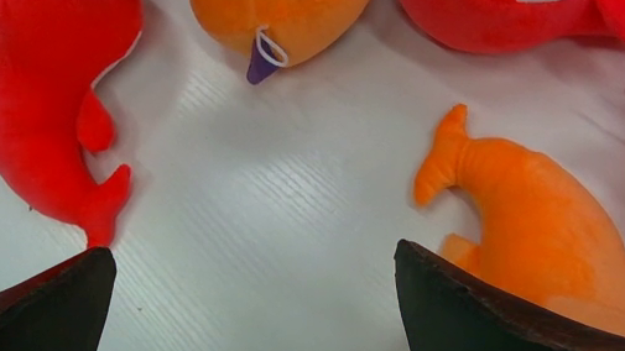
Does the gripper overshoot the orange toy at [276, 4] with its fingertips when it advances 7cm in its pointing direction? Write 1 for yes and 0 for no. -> 0
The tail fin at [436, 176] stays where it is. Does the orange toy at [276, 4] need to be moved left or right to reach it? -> right
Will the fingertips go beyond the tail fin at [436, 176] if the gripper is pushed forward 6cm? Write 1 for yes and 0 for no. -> 0
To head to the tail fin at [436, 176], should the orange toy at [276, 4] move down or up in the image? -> down
